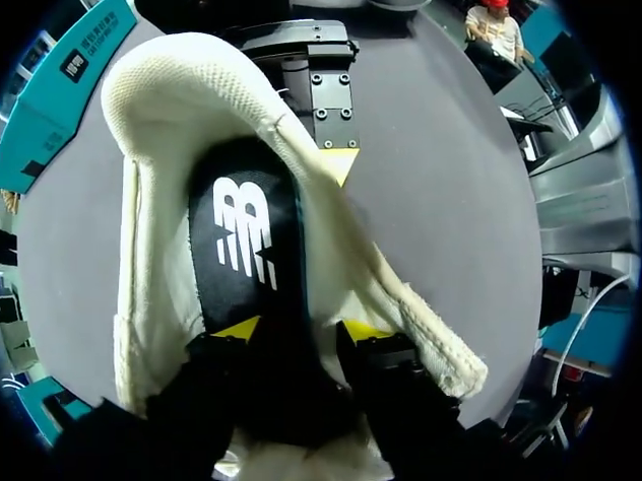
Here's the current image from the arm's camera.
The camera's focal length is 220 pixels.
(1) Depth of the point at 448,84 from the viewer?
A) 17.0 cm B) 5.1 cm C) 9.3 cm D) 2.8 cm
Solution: A
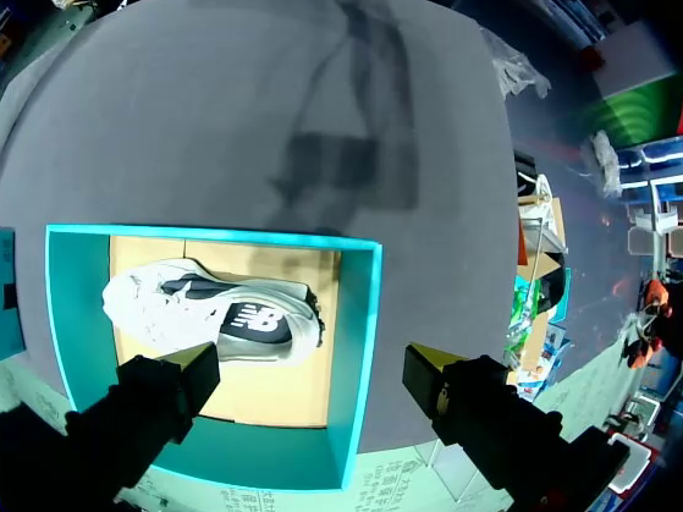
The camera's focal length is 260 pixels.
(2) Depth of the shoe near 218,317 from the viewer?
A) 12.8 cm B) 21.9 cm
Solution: B
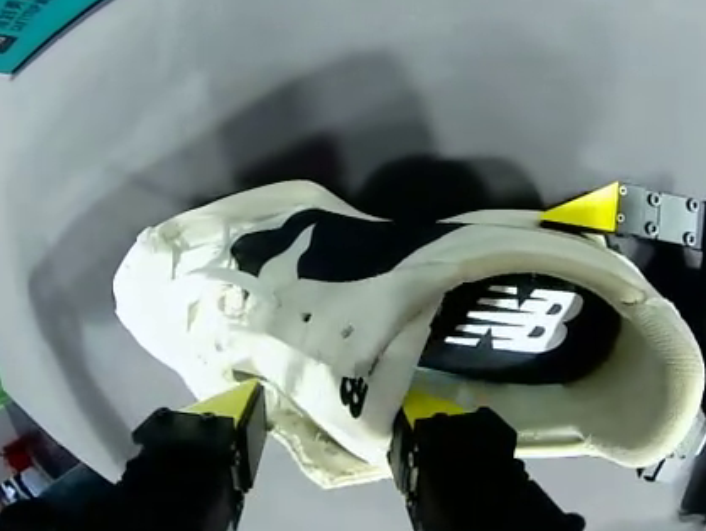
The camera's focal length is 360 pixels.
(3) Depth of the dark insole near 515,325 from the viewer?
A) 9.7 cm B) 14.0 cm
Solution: B
